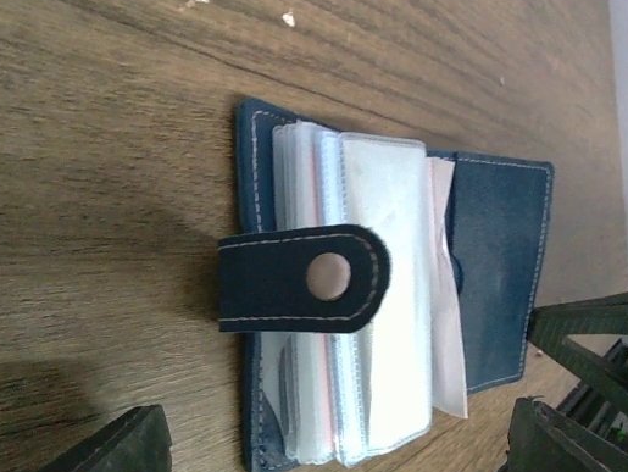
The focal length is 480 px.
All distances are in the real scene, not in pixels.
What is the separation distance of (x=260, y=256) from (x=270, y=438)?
5.4 cm

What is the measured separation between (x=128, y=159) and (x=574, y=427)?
0.339 feet

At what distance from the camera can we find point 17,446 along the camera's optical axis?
3.46 inches

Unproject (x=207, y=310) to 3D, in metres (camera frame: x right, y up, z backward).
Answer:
(-0.027, -0.019, -0.122)

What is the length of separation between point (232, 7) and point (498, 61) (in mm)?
214

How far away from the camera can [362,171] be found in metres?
0.146

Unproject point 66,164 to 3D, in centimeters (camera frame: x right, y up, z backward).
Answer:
(-5.0, 1.5, -10.0)

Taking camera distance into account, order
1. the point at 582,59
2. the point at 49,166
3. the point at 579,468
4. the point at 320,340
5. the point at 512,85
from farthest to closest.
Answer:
1. the point at 582,59
2. the point at 512,85
3. the point at 320,340
4. the point at 49,166
5. the point at 579,468

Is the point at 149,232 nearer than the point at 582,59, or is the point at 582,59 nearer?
the point at 149,232

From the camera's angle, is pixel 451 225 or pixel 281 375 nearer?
pixel 281 375

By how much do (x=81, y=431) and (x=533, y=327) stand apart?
194 millimetres

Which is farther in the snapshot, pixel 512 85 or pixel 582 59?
pixel 582 59

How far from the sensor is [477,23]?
27.5cm

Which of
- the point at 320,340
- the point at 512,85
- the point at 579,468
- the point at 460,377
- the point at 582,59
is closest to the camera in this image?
the point at 579,468

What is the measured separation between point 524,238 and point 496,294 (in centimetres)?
2.8

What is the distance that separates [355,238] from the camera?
0.304ft

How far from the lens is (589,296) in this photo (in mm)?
436

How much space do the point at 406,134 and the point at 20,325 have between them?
0.159 metres

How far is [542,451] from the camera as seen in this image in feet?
0.248

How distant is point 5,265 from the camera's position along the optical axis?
0.295ft

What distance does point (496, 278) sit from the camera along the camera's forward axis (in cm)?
20.5

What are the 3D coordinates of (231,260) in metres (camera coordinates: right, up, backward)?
(-0.020, -0.006, -0.114)

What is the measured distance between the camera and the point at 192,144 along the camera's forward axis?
0.403ft
